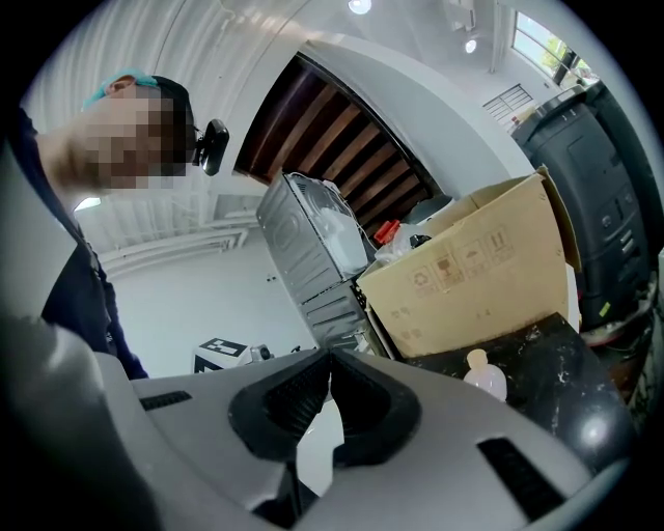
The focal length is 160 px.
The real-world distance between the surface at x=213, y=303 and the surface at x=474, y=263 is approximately 9ft.
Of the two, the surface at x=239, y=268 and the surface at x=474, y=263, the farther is the surface at x=239, y=268.
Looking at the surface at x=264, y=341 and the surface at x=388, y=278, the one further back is the surface at x=264, y=341.
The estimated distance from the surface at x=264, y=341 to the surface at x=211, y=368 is 8ft.
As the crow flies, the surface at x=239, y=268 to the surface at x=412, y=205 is 9ft.
